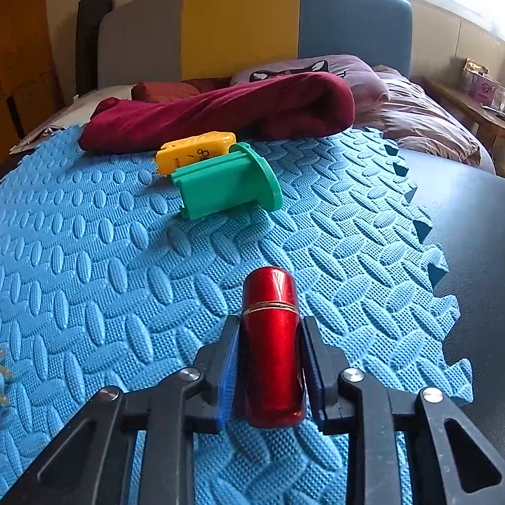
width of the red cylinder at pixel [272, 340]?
0.8 inches.
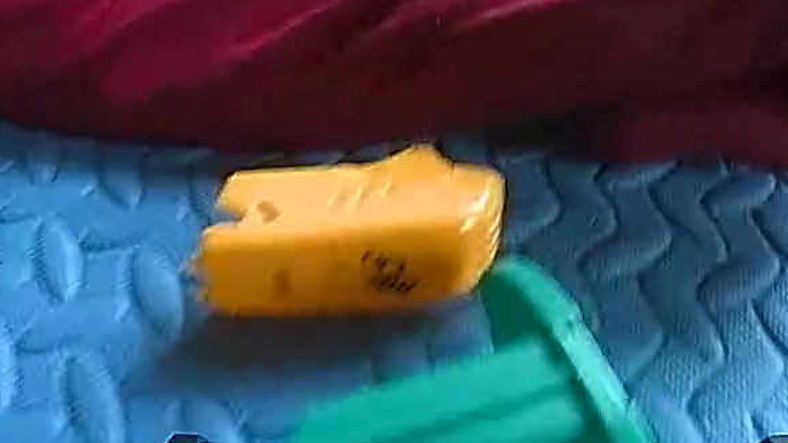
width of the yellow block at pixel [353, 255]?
1.4 inches.
